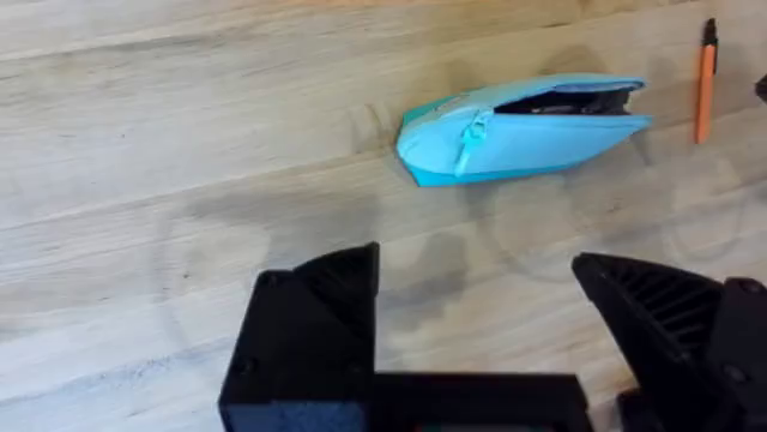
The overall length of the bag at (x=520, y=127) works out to 8.6 inches.
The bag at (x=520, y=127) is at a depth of 14.1 inches.
